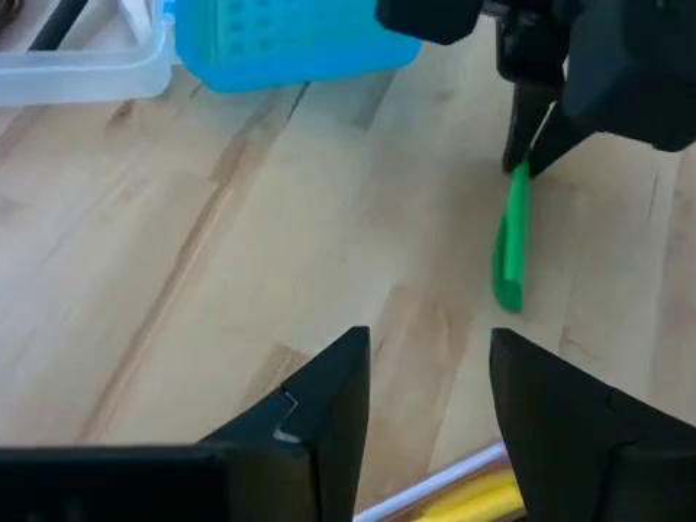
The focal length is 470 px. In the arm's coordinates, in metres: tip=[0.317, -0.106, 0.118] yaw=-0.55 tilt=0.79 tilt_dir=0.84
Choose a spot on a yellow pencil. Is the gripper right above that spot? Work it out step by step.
Yellow pencil: pixel (467, 490)
Going straight down, the gripper lands at: (368, 411)
Error right in the picture: about 0.043 m
Error up in the picture: about -0.034 m
Picture right, in the arm's axes = (cos(yaw), sin(yaw)) = (cos(-0.55), sin(-0.55)) = (0.853, -0.523)
Picture up, in the arm's axes = (-sin(yaw), cos(yaw)) = (0.523, 0.853)
Move = error right * picture right + error up * picture up = 0.043 * (0.853, -0.523) + (-0.034) * (0.523, 0.853) = (0.019, -0.051) m
New position = tip + move = (0.317, -0.106) + (0.019, -0.051) = (0.336, -0.157) m
Distance to move = sqrt(0.019^2 + (-0.051)^2) = 0.054 m
Lined up (within 0.02 m)? 0.054 >= 0.02, so no
